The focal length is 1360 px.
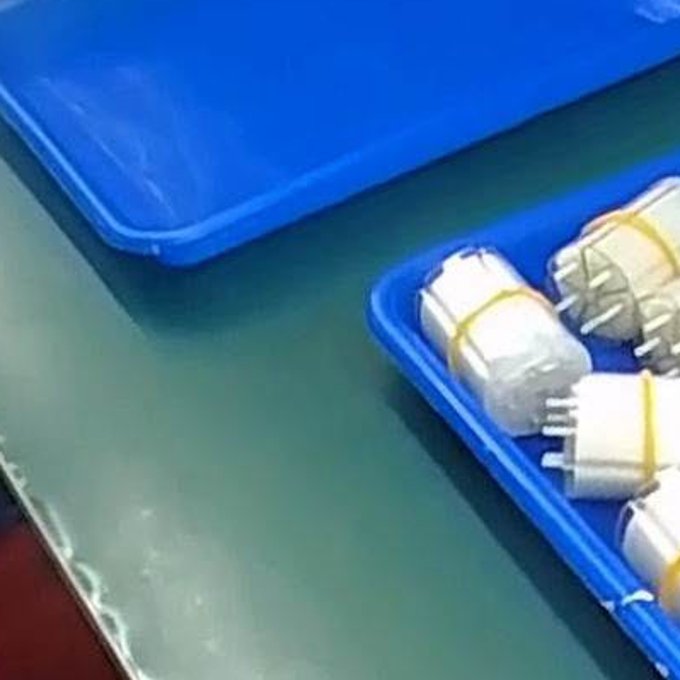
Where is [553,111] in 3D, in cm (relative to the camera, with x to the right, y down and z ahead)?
(9.6, -10.2, 62.0)

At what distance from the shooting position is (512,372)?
43.7cm

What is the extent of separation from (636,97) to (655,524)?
31.0 centimetres

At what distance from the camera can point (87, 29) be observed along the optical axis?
2.422 feet

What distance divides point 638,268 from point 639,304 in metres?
0.02

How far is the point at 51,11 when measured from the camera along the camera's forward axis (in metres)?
0.72

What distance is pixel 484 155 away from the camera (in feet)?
2.02

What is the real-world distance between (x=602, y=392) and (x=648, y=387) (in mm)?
15

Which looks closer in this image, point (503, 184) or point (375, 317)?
point (375, 317)

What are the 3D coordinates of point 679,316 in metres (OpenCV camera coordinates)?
(0.109, -0.008, 0.437)

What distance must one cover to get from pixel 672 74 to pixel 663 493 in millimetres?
319

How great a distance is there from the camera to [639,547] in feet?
1.26

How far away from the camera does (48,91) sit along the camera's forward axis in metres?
0.71

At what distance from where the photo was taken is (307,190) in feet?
1.84

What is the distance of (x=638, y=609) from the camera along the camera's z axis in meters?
0.36

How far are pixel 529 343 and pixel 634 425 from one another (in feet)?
0.15

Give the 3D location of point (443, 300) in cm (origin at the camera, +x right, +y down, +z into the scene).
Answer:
(3.7, -1.3, 47.9)

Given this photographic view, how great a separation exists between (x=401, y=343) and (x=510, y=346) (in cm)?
4.3

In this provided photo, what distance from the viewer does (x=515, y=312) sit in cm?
44.4
